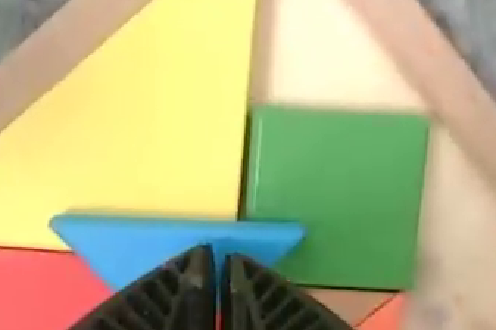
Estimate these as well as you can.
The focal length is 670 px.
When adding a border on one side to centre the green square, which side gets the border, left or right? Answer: right
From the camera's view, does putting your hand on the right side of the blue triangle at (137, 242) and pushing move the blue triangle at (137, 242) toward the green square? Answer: no
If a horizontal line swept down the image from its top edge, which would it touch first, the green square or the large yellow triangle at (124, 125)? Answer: the large yellow triangle
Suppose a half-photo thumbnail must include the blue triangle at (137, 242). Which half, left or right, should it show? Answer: left
